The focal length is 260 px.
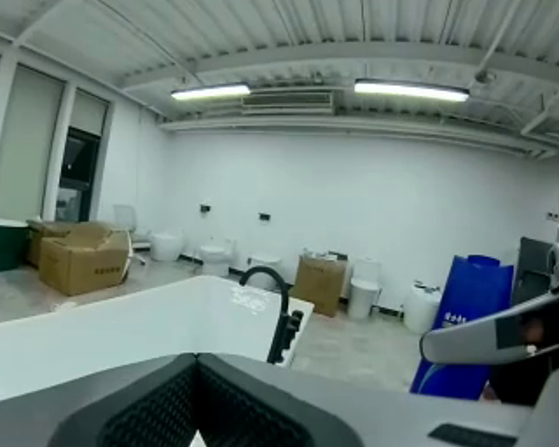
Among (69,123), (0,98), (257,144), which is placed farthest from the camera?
(257,144)

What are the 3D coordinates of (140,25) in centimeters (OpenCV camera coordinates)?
(-133.7, -220.9, 220.2)

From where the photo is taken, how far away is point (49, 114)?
2.585 metres

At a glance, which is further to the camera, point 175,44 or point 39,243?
point 175,44

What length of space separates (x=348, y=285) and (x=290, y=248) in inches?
40.25

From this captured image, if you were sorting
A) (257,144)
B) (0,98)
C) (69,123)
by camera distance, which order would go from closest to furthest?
(0,98) → (69,123) → (257,144)

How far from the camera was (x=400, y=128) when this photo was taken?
354.5cm

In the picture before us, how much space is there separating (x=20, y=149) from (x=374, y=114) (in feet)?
16.812

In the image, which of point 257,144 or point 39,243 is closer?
point 39,243

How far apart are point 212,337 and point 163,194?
13.474ft

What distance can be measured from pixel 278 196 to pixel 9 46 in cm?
442.7

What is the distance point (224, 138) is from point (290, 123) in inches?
54.28

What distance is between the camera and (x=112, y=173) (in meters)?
3.692

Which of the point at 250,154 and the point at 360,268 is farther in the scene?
the point at 250,154

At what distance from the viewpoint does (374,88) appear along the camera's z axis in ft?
8.904

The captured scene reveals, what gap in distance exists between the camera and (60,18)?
1.787 meters

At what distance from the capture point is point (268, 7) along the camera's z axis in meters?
2.091

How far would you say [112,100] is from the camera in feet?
11.490

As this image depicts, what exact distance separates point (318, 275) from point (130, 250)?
2.244 metres

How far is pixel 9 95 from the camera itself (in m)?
1.976

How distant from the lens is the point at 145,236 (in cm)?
392.5

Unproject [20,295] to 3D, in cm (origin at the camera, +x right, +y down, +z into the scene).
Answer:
(-217.2, 64.9, 150.0)

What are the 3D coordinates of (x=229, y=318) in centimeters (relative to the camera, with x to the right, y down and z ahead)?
(-28.5, 59.0, 155.6)
